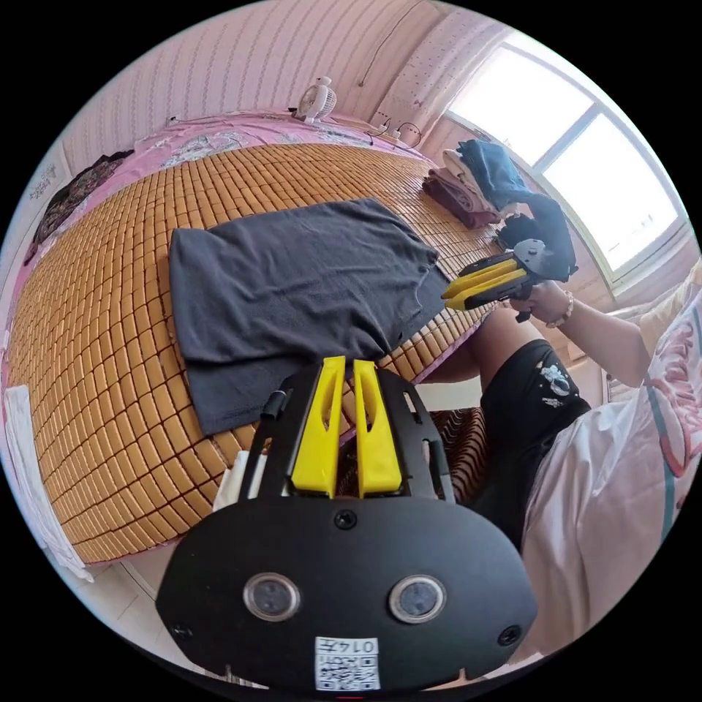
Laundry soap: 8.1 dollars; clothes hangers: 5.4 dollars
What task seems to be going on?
Folding clothes

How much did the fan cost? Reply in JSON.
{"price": null, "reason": "can't tell from the photo"}

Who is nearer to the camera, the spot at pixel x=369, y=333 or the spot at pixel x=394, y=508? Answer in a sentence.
The closer one is the spot at pixel x=394, y=508.

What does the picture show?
A person holding a gripper with yellow fingers beside a bed covered by a tan tiled mat, with a dark garment laid on it and a pile of folded clothes near a window.

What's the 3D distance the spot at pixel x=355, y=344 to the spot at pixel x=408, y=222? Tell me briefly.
45.4 cm

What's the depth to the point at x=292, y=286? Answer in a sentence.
The depth is 31.9 cm.

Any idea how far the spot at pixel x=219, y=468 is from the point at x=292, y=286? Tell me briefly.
28.9 cm

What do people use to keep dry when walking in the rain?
An umbrella or raincoat

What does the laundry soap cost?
The laundry soap costs 8.1 dollars.

